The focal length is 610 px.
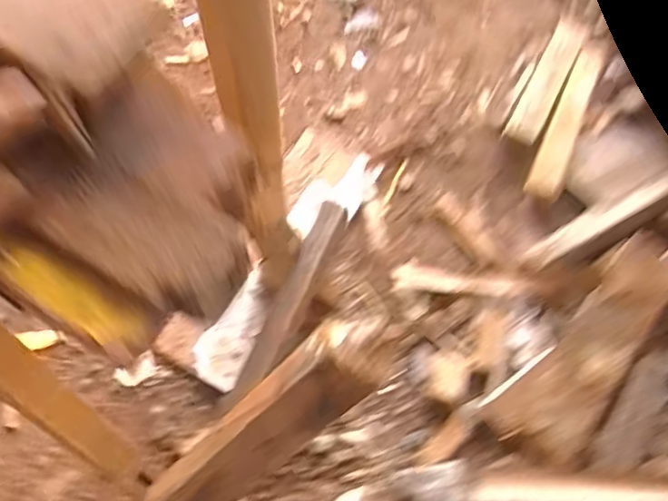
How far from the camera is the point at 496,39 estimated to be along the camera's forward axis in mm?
1291

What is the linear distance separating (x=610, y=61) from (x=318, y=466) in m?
0.988

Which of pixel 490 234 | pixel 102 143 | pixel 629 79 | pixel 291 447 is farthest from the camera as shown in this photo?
pixel 629 79

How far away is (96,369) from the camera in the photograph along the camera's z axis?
1.013 metres

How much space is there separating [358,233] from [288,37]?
48.9 centimetres

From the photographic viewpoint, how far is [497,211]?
114.8cm

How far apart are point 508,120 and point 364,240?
389 millimetres

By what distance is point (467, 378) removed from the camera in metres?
1.004

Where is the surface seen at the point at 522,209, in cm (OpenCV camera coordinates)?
(34.9, -7.7, 114.0)

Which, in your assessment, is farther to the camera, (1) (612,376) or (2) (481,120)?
(2) (481,120)

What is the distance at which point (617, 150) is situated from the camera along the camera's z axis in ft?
3.767

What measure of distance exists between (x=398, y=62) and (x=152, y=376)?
0.789 metres

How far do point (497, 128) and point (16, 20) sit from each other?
1.035 meters

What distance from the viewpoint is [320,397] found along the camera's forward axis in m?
0.472

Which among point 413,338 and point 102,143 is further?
point 413,338

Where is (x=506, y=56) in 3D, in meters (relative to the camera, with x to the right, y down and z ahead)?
(0.357, -0.400, 1.267)

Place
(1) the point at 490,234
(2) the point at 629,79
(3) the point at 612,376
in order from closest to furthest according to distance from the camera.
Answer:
(3) the point at 612,376
(1) the point at 490,234
(2) the point at 629,79

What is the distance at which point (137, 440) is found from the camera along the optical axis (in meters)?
0.984

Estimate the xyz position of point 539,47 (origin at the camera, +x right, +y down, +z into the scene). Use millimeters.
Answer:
(426, -420, 1272)

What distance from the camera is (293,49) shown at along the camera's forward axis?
4.230 feet

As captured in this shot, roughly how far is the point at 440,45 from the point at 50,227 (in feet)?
3.842

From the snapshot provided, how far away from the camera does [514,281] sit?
3.437ft

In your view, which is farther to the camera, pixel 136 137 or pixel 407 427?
pixel 407 427
